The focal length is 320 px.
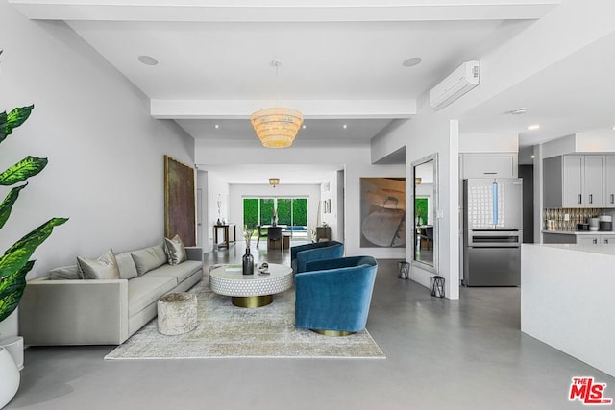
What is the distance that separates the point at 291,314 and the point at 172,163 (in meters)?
4.25

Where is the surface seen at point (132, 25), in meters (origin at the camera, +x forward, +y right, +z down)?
(3.33, -1.84, -1.89)

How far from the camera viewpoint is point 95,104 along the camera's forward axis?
3.97m

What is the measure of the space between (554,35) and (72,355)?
5111mm

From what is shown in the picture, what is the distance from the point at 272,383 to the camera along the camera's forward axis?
2.37 meters

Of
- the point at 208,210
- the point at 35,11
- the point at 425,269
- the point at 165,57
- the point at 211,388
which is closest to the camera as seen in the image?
the point at 211,388

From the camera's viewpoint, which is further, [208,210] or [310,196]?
[310,196]

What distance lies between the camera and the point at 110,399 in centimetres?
217

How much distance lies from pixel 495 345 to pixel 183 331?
310 centimetres

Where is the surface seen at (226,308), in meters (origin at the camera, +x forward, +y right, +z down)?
(4.10, -1.05, 1.34)

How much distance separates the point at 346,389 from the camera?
2293mm

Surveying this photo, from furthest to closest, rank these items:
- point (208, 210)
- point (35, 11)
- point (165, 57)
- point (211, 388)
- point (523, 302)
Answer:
point (208, 210) > point (165, 57) > point (523, 302) > point (35, 11) > point (211, 388)

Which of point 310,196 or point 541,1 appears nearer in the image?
point 541,1

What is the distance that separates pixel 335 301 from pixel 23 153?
3.22m

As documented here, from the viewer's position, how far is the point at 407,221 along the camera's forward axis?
625 centimetres

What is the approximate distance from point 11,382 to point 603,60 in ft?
17.1

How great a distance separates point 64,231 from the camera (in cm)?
341

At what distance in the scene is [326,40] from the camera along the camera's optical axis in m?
3.58

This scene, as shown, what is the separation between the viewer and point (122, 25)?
3.33 m

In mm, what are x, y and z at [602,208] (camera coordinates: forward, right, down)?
(6305, 5860, 76)

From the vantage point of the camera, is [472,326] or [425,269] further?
[425,269]

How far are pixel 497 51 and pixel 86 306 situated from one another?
4.94 m

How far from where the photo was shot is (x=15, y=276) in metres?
2.25
